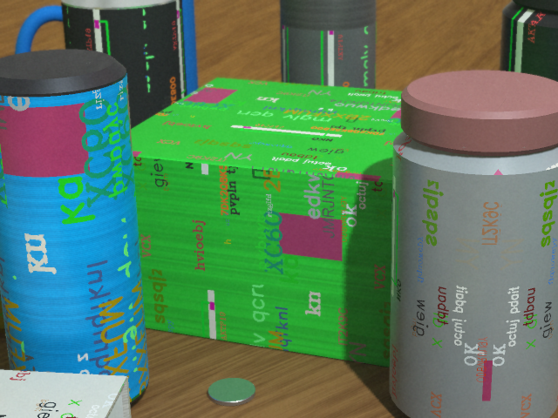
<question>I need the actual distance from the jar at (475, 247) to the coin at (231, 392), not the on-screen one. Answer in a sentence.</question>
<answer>Taking depth into account, the jar at (475, 247) and the coin at (231, 392) are 122 mm apart.</answer>
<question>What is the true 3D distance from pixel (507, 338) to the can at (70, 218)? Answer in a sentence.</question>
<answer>In the real scene, pixel (507, 338) and the can at (70, 218) are separated by 157 mm, point to point.</answer>
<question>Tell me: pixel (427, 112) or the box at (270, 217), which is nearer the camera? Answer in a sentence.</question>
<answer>Of pixel (427, 112) and the box at (270, 217), the shallower in depth is pixel (427, 112).</answer>
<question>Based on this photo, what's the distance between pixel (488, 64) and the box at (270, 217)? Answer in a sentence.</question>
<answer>The vector from pixel (488, 64) to the box at (270, 217) has a length of 3173 mm.</answer>
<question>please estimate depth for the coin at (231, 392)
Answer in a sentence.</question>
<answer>The range from the camera to the coin at (231, 392) is 435 mm.</answer>
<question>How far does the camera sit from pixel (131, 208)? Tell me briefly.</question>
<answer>The distance between the lens and pixel (131, 208) is 405 mm.</answer>
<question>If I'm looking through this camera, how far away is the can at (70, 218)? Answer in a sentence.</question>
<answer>As far as I can tell, the can at (70, 218) is 386 mm from the camera.</answer>
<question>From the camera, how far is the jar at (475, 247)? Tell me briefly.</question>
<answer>The jar at (475, 247) is at a depth of 369 mm.</answer>
